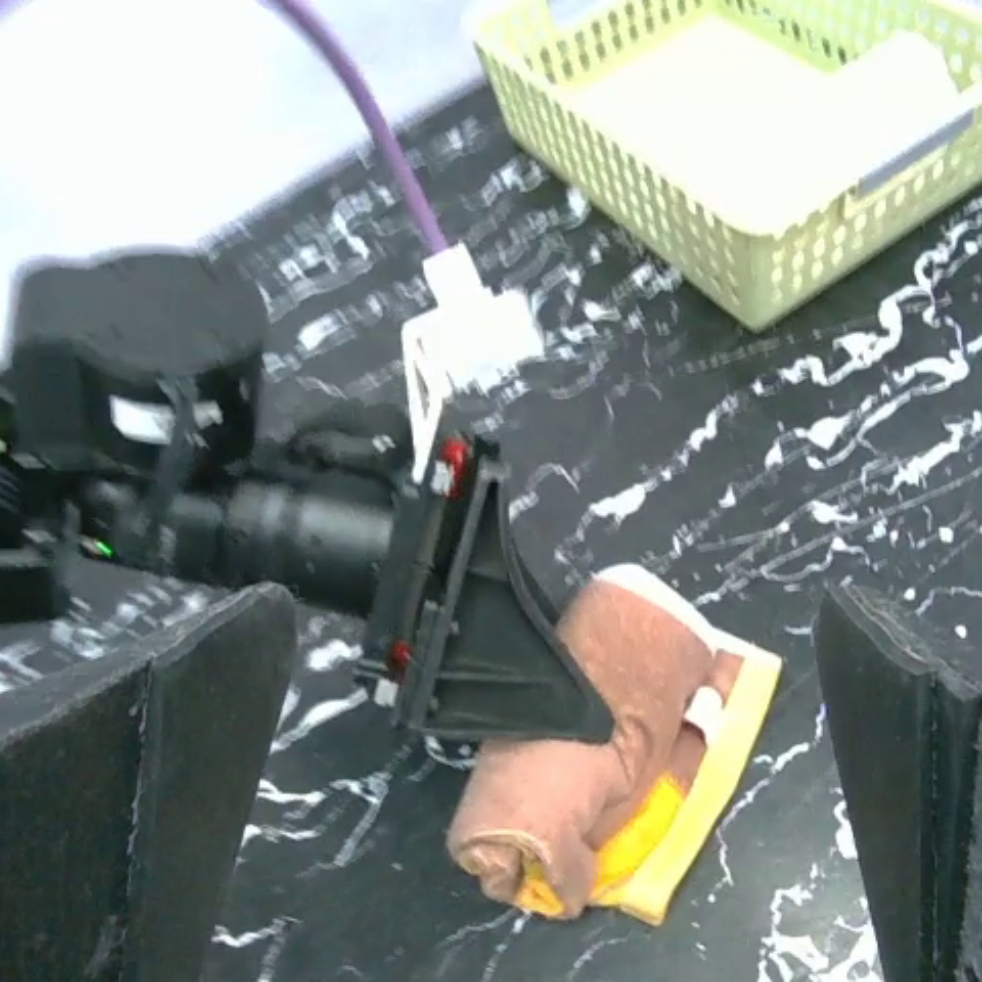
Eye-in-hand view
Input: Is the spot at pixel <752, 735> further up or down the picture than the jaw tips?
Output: down
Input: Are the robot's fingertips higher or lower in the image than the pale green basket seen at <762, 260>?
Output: lower
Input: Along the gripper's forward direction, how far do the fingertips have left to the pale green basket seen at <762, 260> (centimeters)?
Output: 29.5 cm
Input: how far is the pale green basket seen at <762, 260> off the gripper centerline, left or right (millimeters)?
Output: 94 mm to the right
